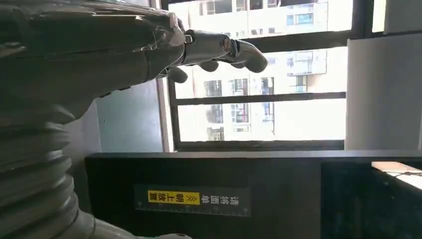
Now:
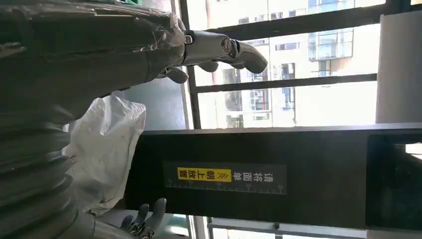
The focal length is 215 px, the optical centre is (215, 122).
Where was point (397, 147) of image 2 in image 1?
[346, 174]
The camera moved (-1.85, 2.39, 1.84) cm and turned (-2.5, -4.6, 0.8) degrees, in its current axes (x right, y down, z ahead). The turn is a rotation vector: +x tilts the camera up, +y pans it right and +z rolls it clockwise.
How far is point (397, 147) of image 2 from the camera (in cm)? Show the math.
Match in image 1: (346, 174)
Lens distortion: small
Corrected for the turn = (346, 174) rotated by (2.5, 4.6, -0.8) degrees = (370, 165)
Parallax in x = 370 − 397 = -27 px
Pixels from centre = 370 − 215 = 155 px
Depth = (focal length × move right − pixels from centre × move ahead) ÷ parallax = (215 × (-1.85) − 155 × 1.84) ÷ (-27) = (-397.75 − 285.2) ÷ (-27) = -682.95 ÷ (-27) = 25.3 cm
